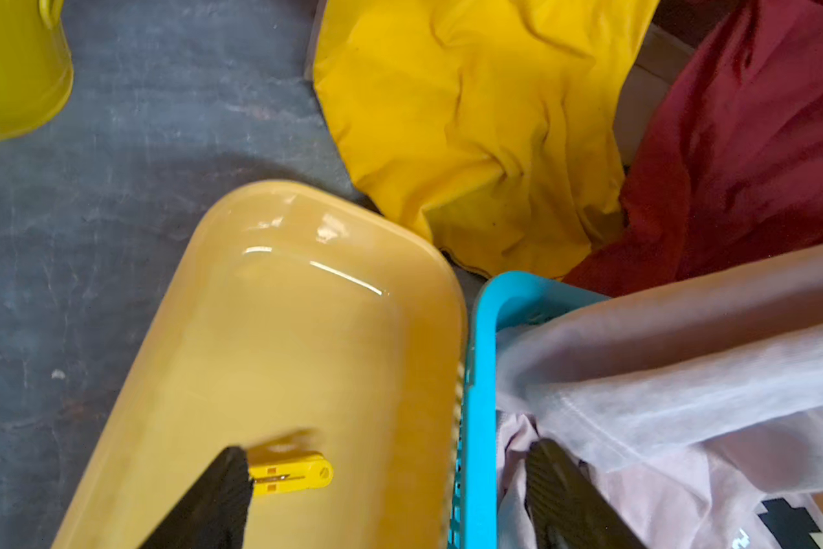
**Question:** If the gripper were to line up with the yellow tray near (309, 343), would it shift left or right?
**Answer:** left

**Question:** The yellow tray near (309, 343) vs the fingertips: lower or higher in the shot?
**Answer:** higher

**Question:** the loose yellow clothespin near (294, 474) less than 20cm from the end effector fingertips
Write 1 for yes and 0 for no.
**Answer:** 1

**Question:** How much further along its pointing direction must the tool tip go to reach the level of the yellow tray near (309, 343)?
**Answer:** 15.5cm

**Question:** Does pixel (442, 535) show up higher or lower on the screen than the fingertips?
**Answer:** lower

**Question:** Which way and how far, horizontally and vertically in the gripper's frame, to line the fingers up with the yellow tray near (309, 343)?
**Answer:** left: 5.2cm, down: 10.8cm

